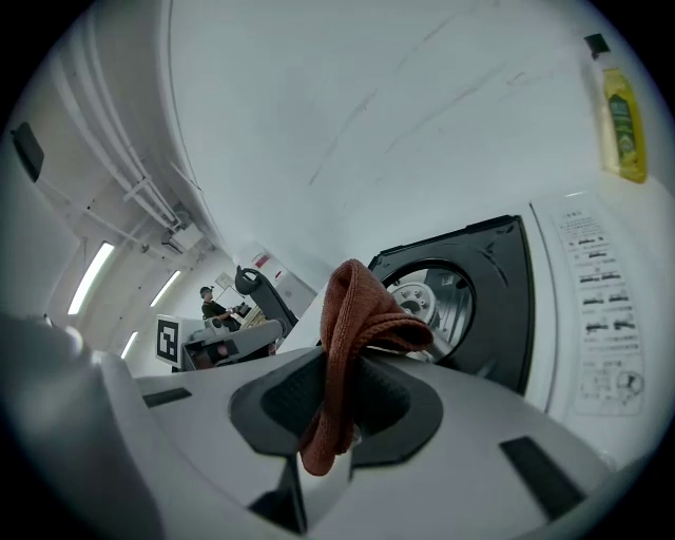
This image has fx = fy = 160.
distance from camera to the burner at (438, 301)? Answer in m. 0.132 metres
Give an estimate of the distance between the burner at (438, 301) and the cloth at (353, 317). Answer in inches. 3.6 inches
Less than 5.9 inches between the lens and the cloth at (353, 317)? yes
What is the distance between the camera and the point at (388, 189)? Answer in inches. 14.6 inches
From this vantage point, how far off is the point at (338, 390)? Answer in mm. 85 millimetres
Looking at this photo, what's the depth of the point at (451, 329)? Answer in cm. 10.4 centimetres
